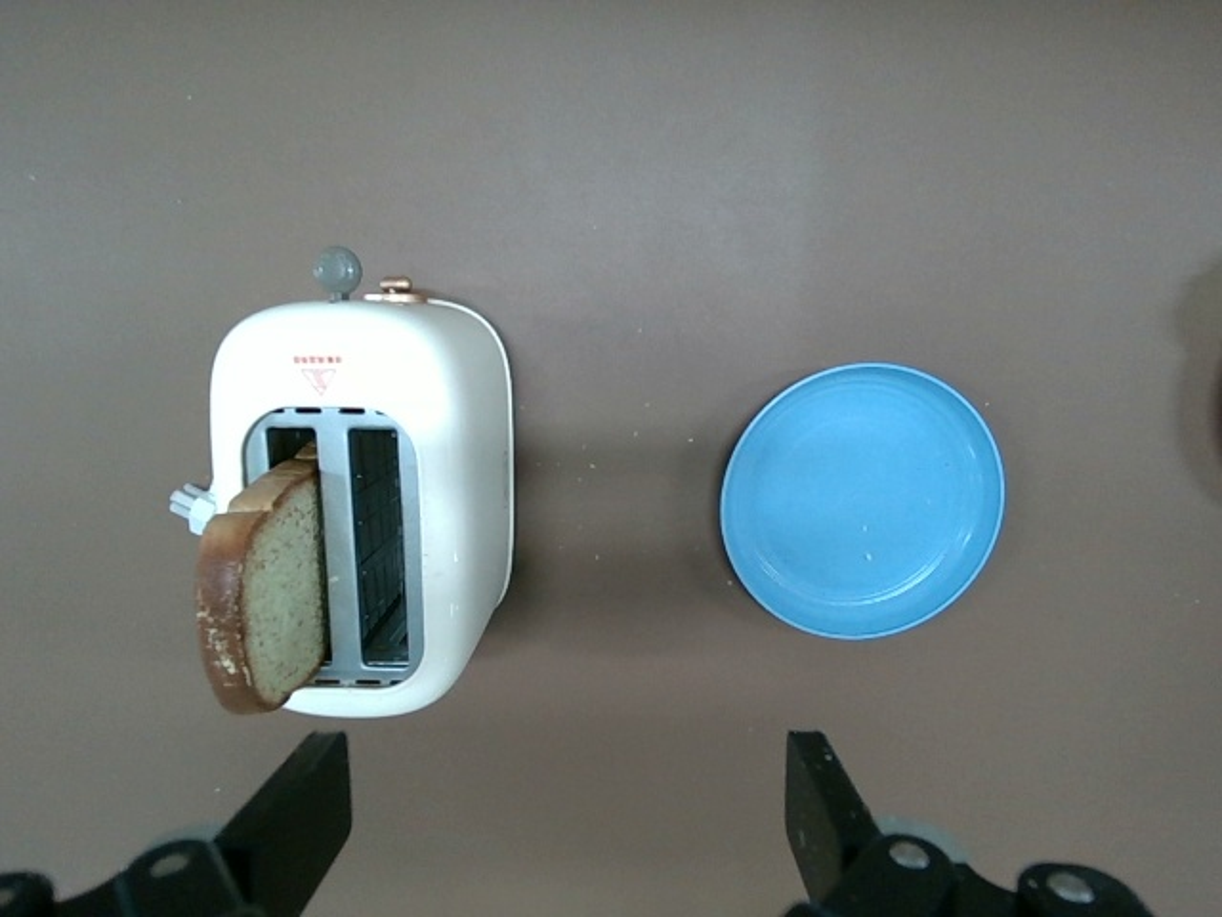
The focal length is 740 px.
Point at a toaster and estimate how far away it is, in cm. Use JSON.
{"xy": [388, 377], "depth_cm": 36.0}
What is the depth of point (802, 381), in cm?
49.3
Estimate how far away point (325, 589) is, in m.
0.398
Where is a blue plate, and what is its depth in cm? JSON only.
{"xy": [863, 491], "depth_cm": 53.1}
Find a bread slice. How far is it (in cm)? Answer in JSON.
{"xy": [260, 572], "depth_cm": 32.5}
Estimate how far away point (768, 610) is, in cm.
53.2
